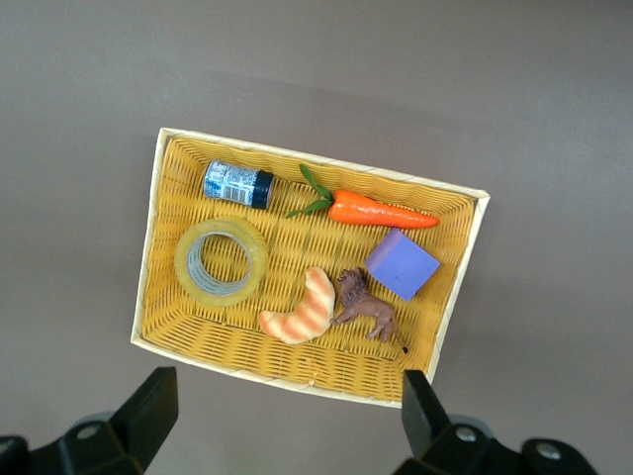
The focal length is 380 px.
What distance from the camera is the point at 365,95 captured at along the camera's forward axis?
1.606 ft

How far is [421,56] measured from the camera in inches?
18.89

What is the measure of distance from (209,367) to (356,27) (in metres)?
0.47

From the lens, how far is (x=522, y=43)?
0.47m

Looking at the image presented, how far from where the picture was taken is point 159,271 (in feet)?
1.63

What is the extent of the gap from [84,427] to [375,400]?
42.7cm

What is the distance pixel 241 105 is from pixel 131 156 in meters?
0.17

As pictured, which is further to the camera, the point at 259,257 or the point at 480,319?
the point at 480,319

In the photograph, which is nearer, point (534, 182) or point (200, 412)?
point (534, 182)

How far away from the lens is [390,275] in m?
0.46

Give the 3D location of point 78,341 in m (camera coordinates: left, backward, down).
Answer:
(0.356, -0.561, 0.152)

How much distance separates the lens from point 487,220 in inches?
20.17

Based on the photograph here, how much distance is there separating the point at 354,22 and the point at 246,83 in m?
0.16

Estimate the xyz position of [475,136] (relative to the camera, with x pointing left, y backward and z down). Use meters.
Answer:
(-0.203, -0.494, -0.133)

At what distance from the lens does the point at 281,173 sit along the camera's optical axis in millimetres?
486

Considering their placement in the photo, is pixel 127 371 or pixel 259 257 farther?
pixel 127 371

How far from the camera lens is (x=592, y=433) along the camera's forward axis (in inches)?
22.01

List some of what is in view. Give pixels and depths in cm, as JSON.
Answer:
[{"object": "basket", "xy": [155, 262], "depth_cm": 48.5}, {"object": "tape", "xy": [220, 262], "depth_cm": 53.0}]
